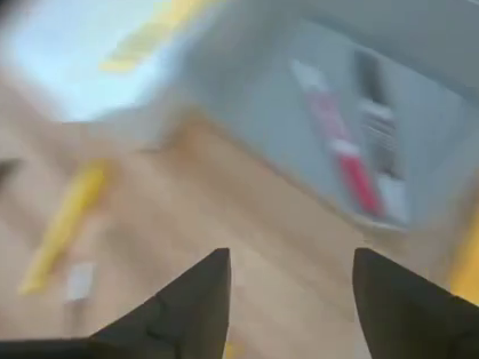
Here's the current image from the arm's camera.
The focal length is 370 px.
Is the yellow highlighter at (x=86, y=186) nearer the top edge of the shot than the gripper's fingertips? yes
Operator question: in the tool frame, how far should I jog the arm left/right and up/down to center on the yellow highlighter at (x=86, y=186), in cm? left 16.8 centimetres / down 5.0 centimetres
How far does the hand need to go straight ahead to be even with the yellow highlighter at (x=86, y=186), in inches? ~8.7 inches
